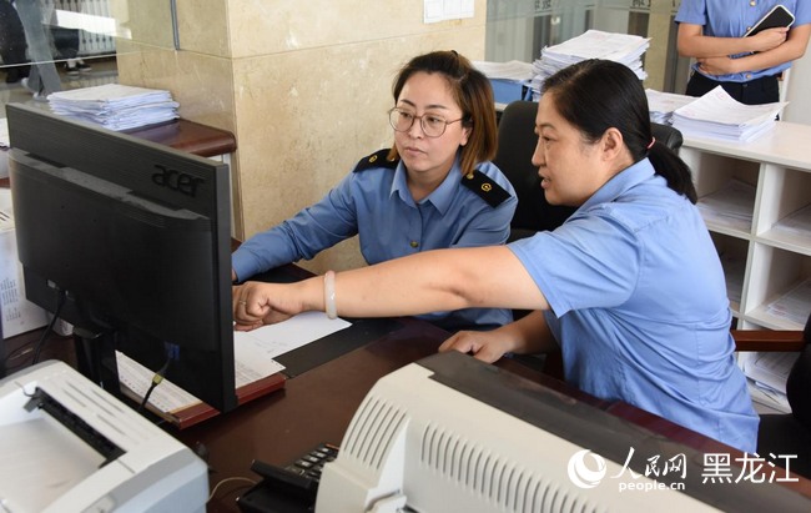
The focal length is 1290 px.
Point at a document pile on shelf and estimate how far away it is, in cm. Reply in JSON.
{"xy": [116, 105], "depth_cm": 298.7}
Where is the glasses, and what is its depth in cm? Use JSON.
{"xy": [424, 122], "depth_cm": 252.9}
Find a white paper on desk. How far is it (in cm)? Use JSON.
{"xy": [290, 333], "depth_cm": 225.9}
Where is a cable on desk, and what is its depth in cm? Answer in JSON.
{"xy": [49, 326], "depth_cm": 205.8}
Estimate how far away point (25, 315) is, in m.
2.261
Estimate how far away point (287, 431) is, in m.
1.957
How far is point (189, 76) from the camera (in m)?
3.047
